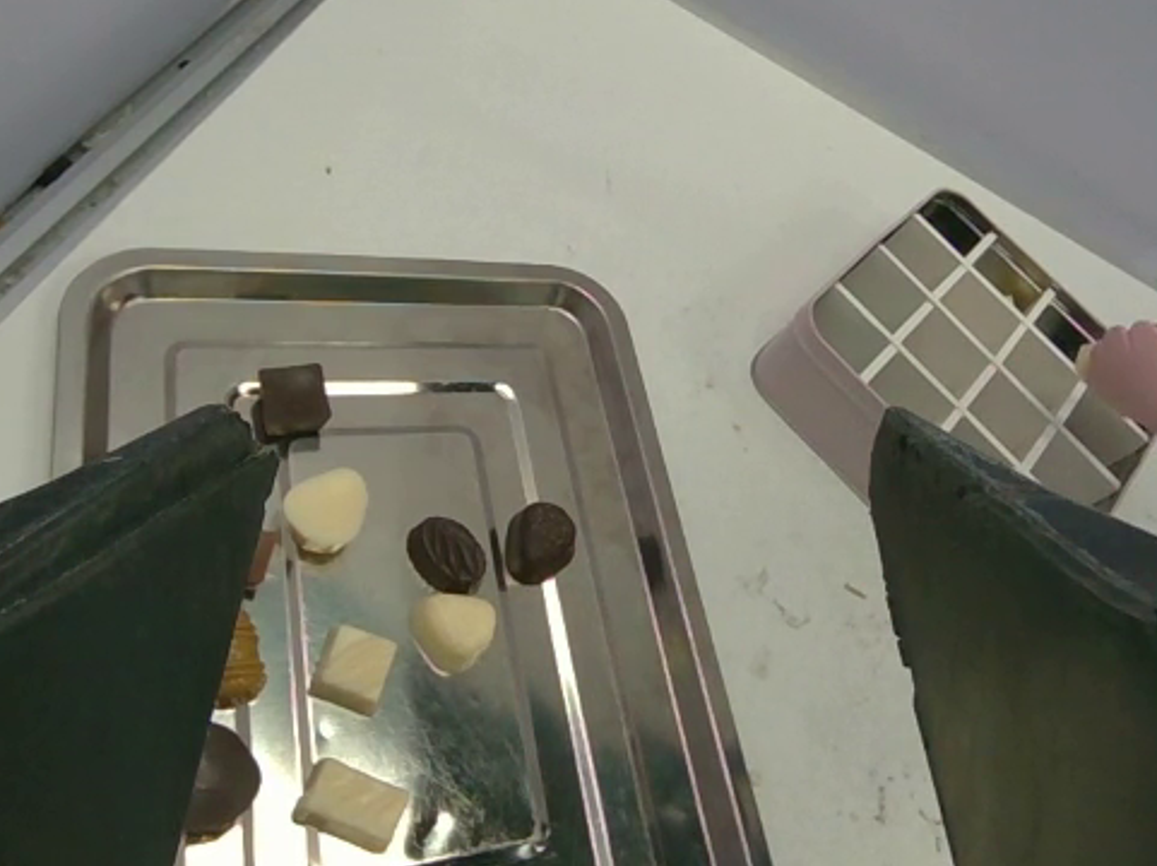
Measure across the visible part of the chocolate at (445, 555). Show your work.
Actual size ≈ 3.1 cm
Edge pixels: (407, 555), (484, 555)
Apparent size = 484 − 407 = 77 px
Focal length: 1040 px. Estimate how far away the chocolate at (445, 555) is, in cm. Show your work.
Distance from the camera = focal length × actual size / apparent size = 1040 × 3.1 / 77 = 41.9 cm
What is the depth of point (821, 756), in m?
0.449
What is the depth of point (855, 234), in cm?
65.6
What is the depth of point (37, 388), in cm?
41.7
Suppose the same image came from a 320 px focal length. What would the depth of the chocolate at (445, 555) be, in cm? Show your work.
Distance from the camera = focal length × actual size / apparent size = 320 × 3.1 / 77 = 12.9 cm
